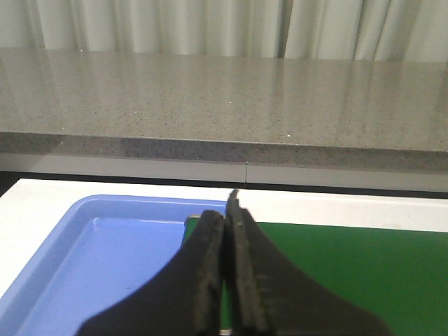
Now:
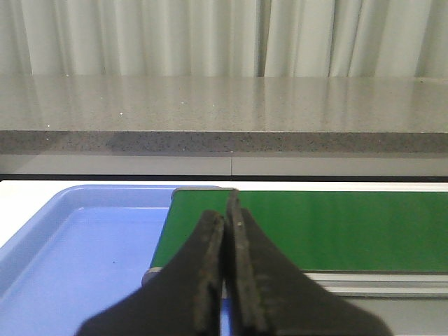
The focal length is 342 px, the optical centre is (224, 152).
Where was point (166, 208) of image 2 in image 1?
[181, 224]
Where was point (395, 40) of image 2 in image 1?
[429, 23]
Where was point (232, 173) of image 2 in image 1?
[246, 180]
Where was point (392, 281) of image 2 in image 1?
out of view
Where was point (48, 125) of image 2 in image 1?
[63, 127]
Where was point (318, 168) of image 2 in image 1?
[335, 180]
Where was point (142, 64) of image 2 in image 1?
[157, 40]
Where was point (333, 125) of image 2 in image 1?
[354, 137]
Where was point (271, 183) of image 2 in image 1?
[285, 194]
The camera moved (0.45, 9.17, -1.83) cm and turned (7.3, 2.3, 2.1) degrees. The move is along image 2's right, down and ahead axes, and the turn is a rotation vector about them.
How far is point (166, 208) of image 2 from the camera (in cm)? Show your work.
In image 1: (181, 224)
Lens distortion: small
With the camera's turn undone = (181, 224) rotated by (-7.3, -2.3, -2.1) degrees = (169, 273)
Disparity in y = 273 - 208 = 65 px
Pixels from centre = 273 - 152 = 121 px
Depth = (focal length * move down - pixels from centre * move ahead) / disparity = (342 * 9.17 - 121 * (-1.83)) / 65 = (3136.14 - (-221.43)) / 65 = 3357.57 / 65 = 51.7 cm
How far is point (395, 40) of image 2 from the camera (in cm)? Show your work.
In image 1: (429, 23)
Lens distortion: small
With the camera's turn undone = (429, 23) rotated by (-7.3, -2.3, -2.1) degrees = (400, 66)
Disparity in y = 66 - 40 = 26 px
Pixels from centre = 66 - 152 = -86 px
Depth = (focal length * move down - pixels from centre * move ahead) / disparity = (342 * 9.17 - (-86) * (-1.83)) / 26 = (3136.14 - 157.38) / 26 = 2978.76 / 26 = 114.6 cm
